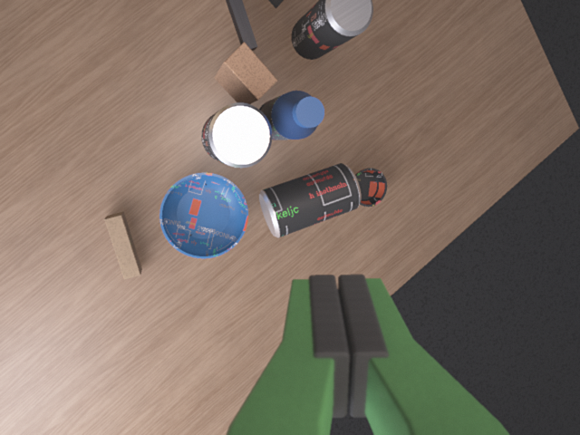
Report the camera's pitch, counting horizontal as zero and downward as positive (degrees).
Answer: Approx. 71°.
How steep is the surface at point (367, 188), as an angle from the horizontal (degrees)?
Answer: Approx. 0°.
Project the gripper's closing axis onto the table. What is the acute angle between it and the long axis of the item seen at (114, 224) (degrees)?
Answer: Approx. 79°.
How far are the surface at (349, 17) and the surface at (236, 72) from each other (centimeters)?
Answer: Approx. 13 cm.
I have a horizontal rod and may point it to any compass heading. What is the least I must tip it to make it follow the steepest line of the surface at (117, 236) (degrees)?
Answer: Approx. 0°.
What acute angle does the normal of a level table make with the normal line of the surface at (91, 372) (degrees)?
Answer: Approx. 0°.
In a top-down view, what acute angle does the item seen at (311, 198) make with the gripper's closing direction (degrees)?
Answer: Approx. 16°.
